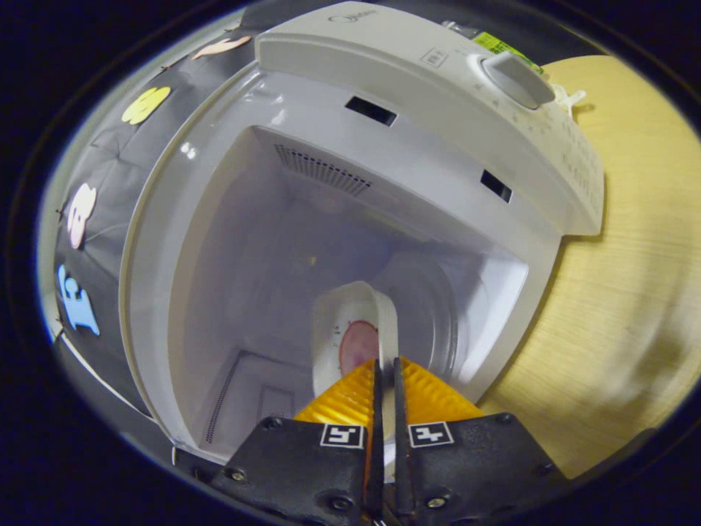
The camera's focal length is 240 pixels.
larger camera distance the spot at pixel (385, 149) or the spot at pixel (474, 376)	The spot at pixel (474, 376)
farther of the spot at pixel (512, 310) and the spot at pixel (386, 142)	The spot at pixel (512, 310)
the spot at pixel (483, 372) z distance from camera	12.9 cm
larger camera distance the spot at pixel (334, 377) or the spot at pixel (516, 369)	The spot at pixel (334, 377)
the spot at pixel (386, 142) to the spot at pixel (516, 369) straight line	19.7 cm
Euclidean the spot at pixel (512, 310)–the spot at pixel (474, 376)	6.1 cm
